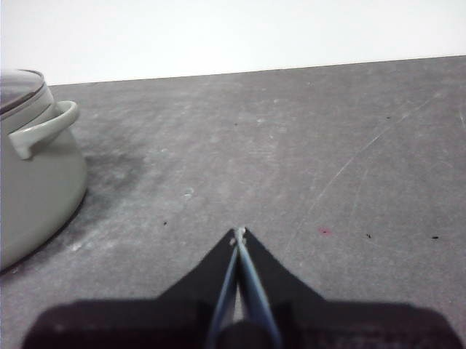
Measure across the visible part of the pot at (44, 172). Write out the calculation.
Real size: about 16.6 cm
Edge pixels: (43, 77), (43, 241)
Apparent size = 241 - 77 = 164 px
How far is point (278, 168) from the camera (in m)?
0.398
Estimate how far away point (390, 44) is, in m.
0.687
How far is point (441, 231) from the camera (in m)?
0.281
